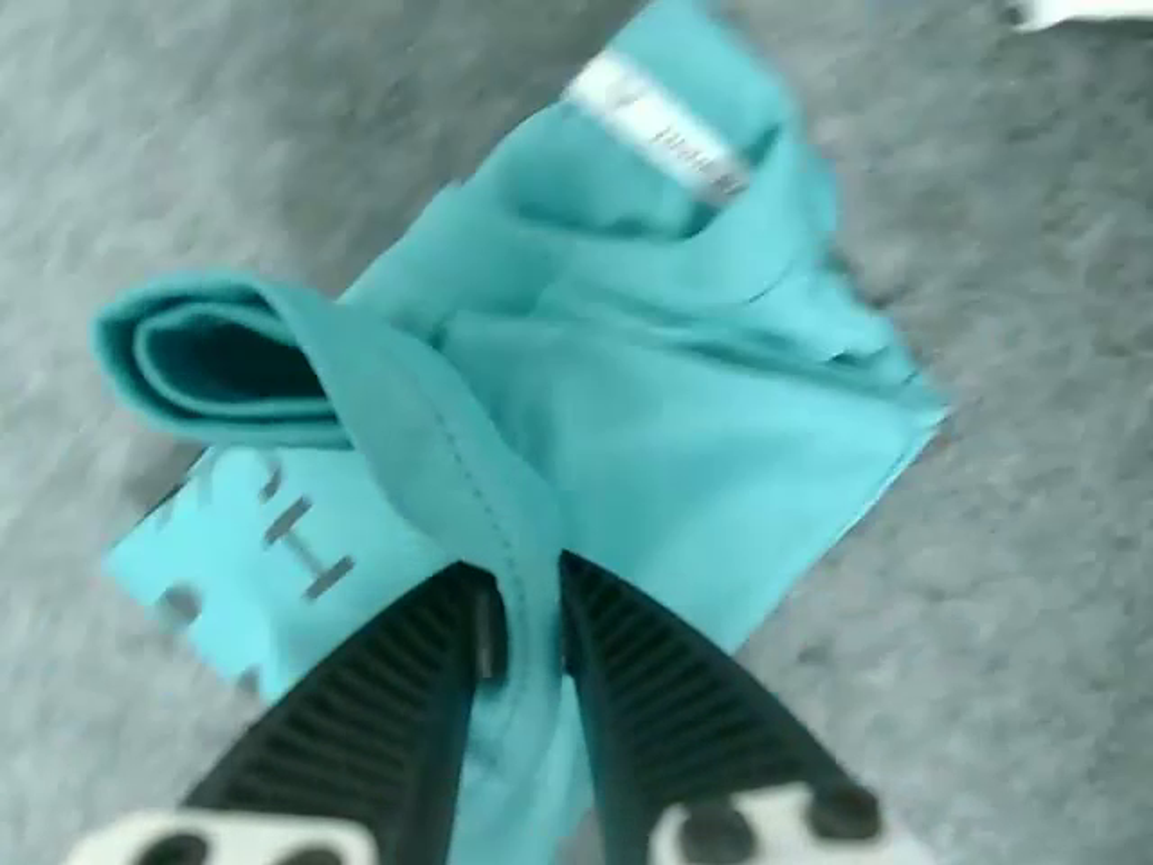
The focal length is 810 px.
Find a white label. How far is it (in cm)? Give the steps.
Location: (615, 91)
Opposite edges: (584, 68), (740, 190)
Size in pixels = sqrt((740 - 584)^2 + (190 - 68)^2) = 198 px
Physical size ≈ 3.9 cm
Distance = focal length * physical size / size in pixels = 810 * 3.9 / 198 = 16.0 cm
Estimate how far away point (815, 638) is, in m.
0.21
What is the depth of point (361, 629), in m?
0.11
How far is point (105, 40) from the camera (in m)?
0.19
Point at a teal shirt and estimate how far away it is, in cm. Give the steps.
Location: (595, 361)
Opposite edges: (242, 677), (779, 87)
Size in pixels = sqrt((779 - 242)^2 + (677 - 87)^2) = 798 px
Physical size ≈ 15.7 cm
Distance = focal length * physical size / size in pixels = 810 * 15.7 / 798 = 15.9 cm
